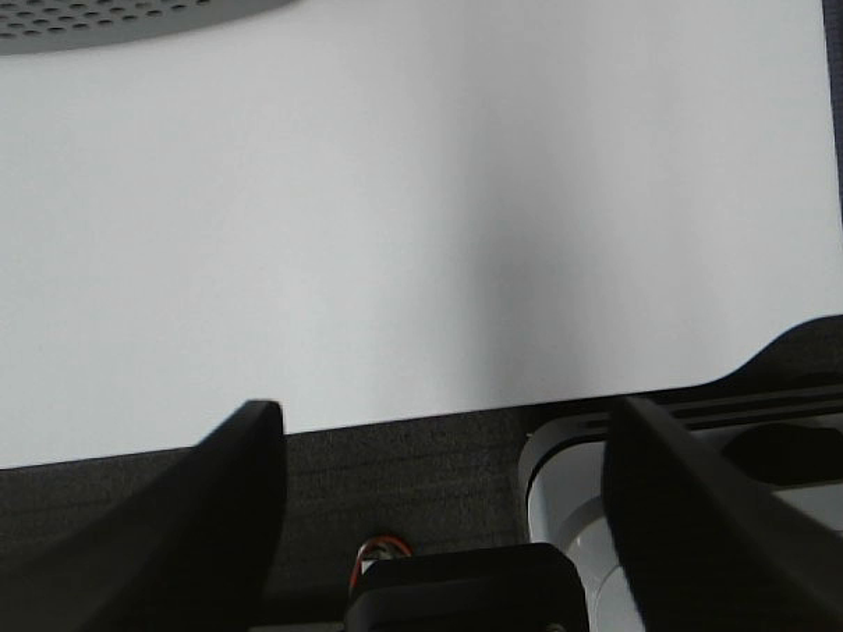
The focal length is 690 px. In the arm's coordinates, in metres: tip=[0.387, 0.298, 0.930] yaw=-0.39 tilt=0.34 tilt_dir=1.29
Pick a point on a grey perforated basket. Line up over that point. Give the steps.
Grey perforated basket: pixel (57, 6)
Going straight down, the gripper lands at: (450, 325)
Gap right in the picture: about -0.149 m
Gap up in the picture: about 0.123 m
Picture right, in the arm's axes = (cos(yaw), sin(yaw)) = (cos(-0.39), sin(-0.39)) = (0.925, -0.380)
Picture up, in the arm's axes = (-sin(yaw), cos(yaw)) = (0.380, 0.925)
Move = gap right * picture right + gap up * picture up = -0.149 * (0.925, -0.380) + 0.123 * (0.380, 0.925) = (-0.091, 0.170) m
Target = tip + move = (0.387, 0.298) + (-0.091, 0.170) = (0.296, 0.468) m
Distance to move = sqrt((-0.091)^2 + 0.170^2) = 0.193 m
Lined up before moving (within 0.02 m)? 0.193 >= 0.02, so no
